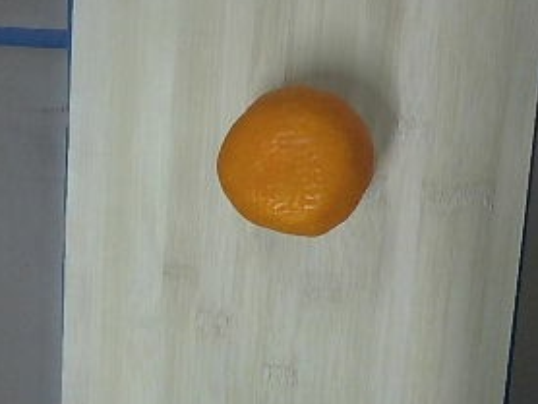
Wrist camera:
[request] What's the orange at [298, 151]'s width? Report lengths in millimetres. Answer in JSON.
[reply] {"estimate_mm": 66}
[request] distance from the orange at [298, 151] to the wooden cutting board at [337, 360]? Report lengths in millimetres. Answer in JSON.
[reply] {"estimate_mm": 143}
